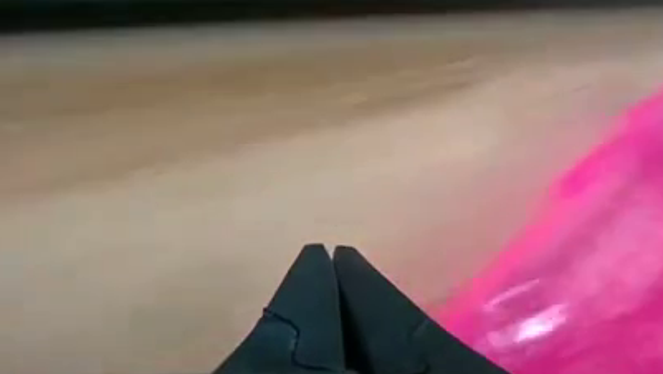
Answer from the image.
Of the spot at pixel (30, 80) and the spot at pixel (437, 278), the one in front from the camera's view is the spot at pixel (30, 80).
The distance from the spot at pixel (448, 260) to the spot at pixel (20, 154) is 11.3 cm.
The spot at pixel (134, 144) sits 12.3 cm from the camera.
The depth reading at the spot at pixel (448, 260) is 15.5 cm.
